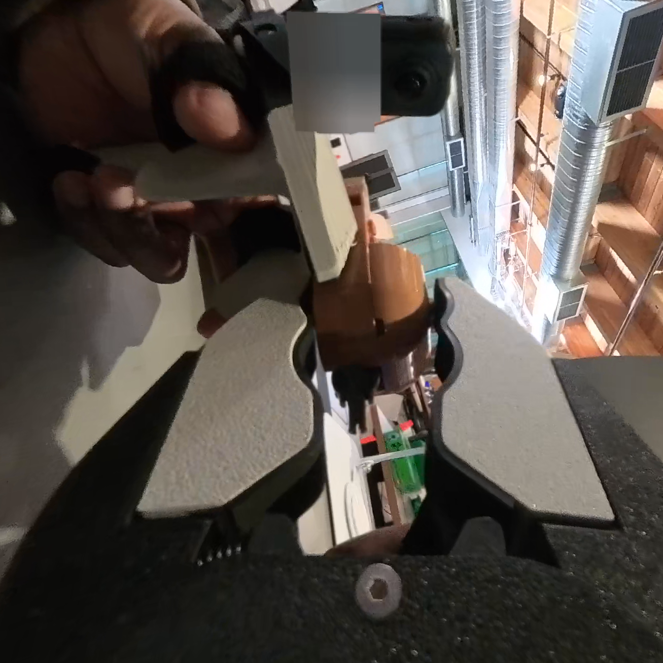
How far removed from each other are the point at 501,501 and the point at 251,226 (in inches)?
6.46

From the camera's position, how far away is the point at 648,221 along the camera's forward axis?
3.500 meters

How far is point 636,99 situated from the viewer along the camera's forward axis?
235.2cm

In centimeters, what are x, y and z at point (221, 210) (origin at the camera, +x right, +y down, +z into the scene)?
(-5.0, -5.7, 19.7)

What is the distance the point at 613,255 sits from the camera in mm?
4126

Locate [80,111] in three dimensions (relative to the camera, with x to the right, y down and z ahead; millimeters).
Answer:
(-106, -95, 184)

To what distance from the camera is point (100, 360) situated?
196 millimetres

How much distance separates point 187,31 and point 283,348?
12.7 centimetres

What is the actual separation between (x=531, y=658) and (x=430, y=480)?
0.110 ft

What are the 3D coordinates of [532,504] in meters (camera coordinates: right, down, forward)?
(0.032, 0.027, 0.062)

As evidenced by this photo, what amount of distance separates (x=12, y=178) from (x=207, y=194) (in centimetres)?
10.8

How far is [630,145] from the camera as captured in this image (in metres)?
3.397

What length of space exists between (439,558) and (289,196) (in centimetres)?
9.8

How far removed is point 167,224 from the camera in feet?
0.636

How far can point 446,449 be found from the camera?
7.2 cm

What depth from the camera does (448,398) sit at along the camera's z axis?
8.1 cm

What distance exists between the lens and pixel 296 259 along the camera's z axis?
0.190 meters

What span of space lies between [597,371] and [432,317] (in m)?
0.593
